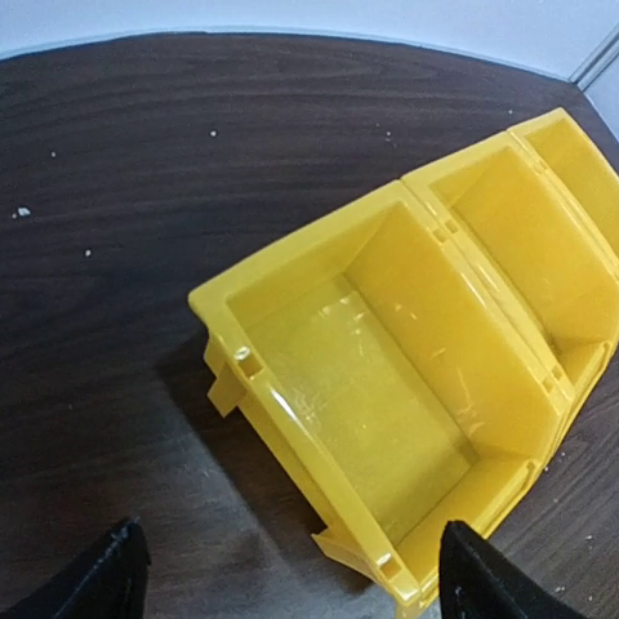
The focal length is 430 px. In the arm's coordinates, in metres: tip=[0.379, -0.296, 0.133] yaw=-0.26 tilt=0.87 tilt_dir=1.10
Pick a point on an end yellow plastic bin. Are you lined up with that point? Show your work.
End yellow plastic bin: at (413, 347)
Going straight down, the gripper lands at: (233, 525)
Error right in the image ≈ 0.098 m
Error up in the image ≈ 0.098 m
Image right, in the arm's axes = (cos(yaw), sin(yaw)) = (cos(-0.26), sin(-0.26)) = (0.966, -0.257)
Image up, in the arm's axes = (-sin(yaw), cos(yaw)) = (0.257, 0.966)
Move = error right × image right + error up × image up = 0.098 × (0.966, -0.257) + 0.098 × (0.257, 0.966) = (0.120, 0.069) m
Target = tip + move = (0.379, -0.296) + (0.120, 0.069) = (0.499, -0.227) m
Length of the move = √(0.120² + 0.069²) = 0.138 m
Lined up (within 0.02 m)? 0.138 ≥ 0.02, so no
